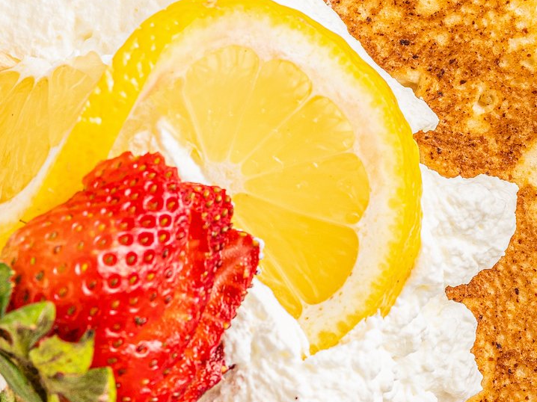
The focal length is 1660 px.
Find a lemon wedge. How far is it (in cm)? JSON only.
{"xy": [262, 147], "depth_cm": 28.4}
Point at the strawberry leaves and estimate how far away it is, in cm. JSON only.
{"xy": [40, 368], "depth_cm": 25.6}
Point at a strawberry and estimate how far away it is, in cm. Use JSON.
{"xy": [116, 304], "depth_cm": 25.9}
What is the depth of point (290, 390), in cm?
28.4
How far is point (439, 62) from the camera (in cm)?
33.7
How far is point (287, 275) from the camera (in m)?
0.287
